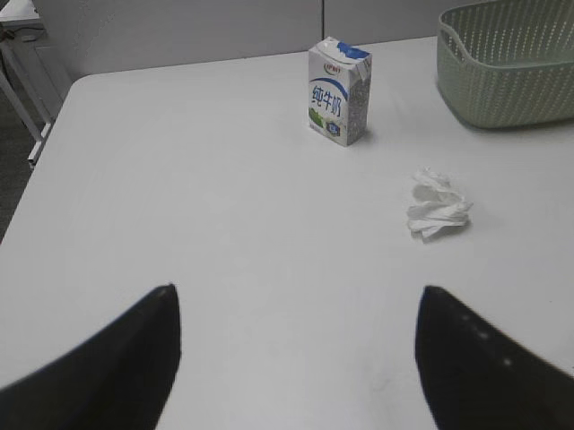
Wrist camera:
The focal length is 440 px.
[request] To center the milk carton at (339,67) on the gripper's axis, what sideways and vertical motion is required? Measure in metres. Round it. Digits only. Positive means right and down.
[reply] 0.05, -0.04
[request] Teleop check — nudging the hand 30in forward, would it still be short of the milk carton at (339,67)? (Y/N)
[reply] N
